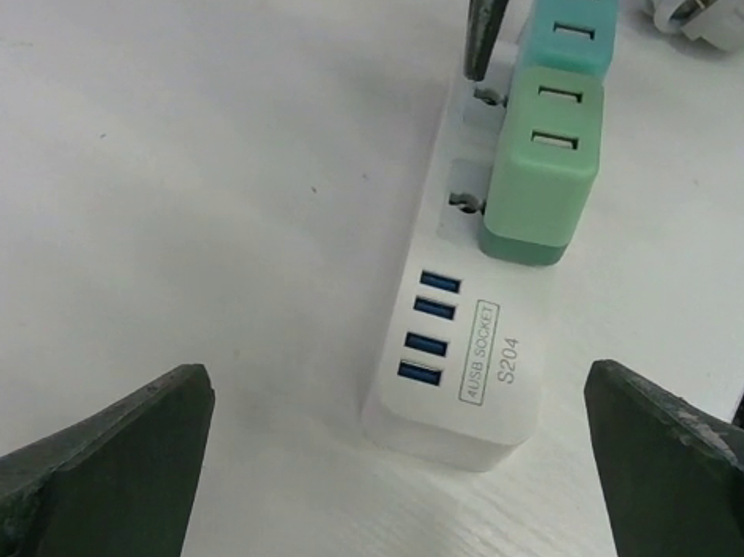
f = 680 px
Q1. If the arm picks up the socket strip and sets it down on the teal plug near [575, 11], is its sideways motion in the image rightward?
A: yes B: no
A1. A

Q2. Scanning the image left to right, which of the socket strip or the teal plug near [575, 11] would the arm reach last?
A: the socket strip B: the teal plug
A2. B

